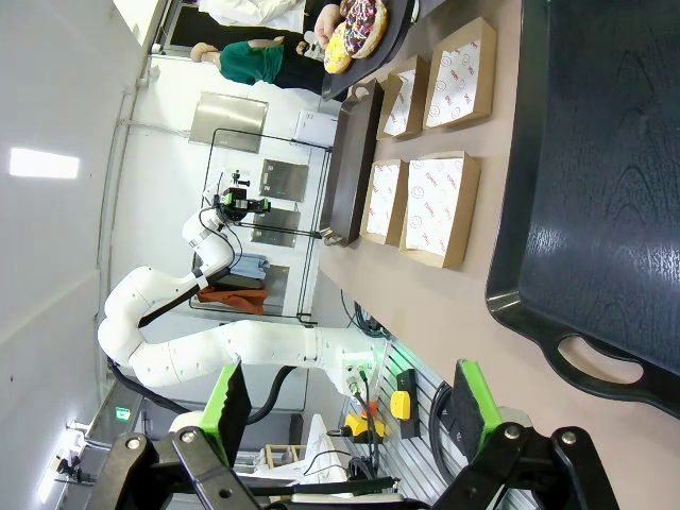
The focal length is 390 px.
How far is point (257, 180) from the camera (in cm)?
421.7
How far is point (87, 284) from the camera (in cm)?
338.6
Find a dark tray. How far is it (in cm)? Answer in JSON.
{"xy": [587, 262], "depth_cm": 27.5}
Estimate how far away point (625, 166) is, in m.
0.24
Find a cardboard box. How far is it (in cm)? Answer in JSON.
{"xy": [444, 186], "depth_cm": 47.5}
